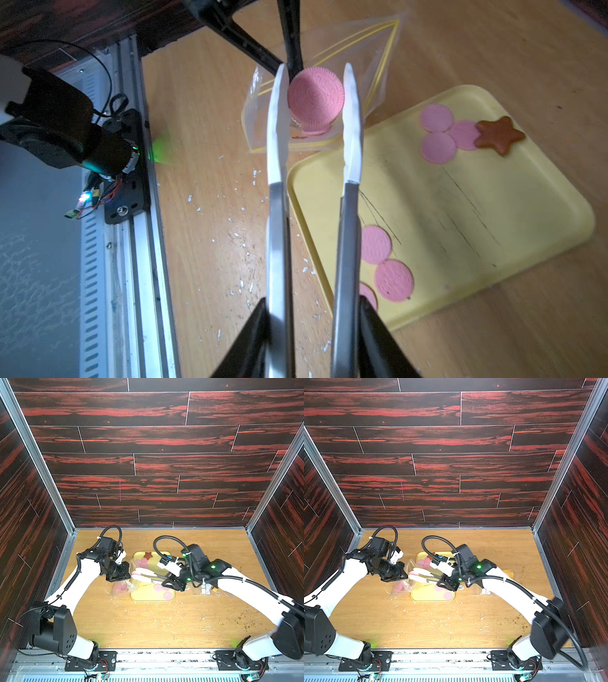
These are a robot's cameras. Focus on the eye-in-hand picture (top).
**Question:** So is the brown star cookie seen at column 499, row 133 left of the fingers, or right of them?
**Answer:** right

**Question:** What lateral correction lines the TCP up with the yellow tray seen at column 492, row 212 in metres? Positive means right.
**Answer:** 0.220

**Question:** How much lateral travel brings the tool tip in line with the metal rail seen at column 131, row 228 in metres? Count right as positive.
**Answer:** -0.276

